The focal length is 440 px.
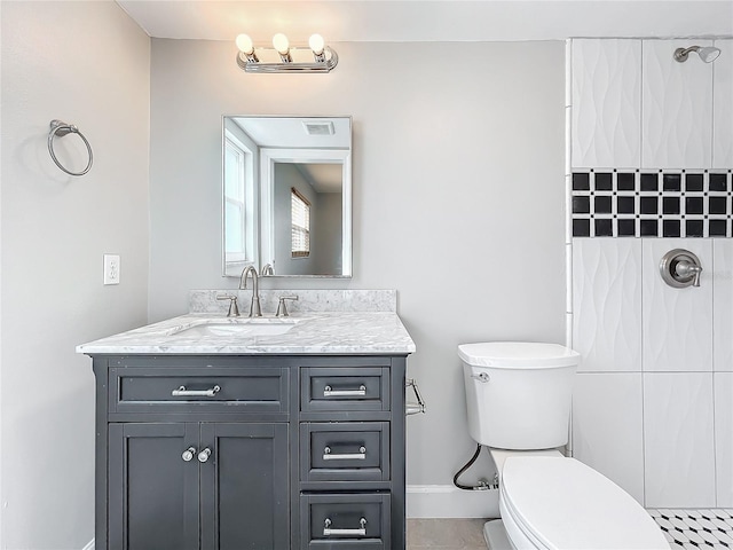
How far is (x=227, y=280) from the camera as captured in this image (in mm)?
1977

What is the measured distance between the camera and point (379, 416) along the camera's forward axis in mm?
1282

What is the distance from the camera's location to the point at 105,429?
4.14 ft

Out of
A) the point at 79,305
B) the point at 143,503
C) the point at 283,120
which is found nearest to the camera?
the point at 143,503

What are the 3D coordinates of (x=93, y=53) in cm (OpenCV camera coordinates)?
(-98, -79, 157)

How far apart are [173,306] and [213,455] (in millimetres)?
900

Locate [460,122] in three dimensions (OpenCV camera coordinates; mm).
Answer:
(422, -682, 1956)

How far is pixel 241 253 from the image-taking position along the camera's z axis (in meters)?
1.94

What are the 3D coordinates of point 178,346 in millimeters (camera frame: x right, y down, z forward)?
(-539, 205, 1254)

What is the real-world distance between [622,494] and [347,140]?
5.31 feet

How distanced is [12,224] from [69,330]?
405mm

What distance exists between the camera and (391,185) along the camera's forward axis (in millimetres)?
1956

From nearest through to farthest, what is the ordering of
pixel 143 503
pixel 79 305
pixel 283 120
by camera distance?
1. pixel 143 503
2. pixel 79 305
3. pixel 283 120

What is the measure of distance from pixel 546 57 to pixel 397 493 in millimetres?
1879

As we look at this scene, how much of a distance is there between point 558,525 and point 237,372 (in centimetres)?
95

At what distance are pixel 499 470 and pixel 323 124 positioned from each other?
5.13 feet

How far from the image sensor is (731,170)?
194cm

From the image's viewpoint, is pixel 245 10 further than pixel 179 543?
Yes

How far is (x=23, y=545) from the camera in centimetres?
130

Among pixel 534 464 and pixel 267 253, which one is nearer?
pixel 534 464

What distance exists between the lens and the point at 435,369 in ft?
6.45

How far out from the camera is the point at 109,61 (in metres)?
1.66

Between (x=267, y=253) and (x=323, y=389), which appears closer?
(x=323, y=389)
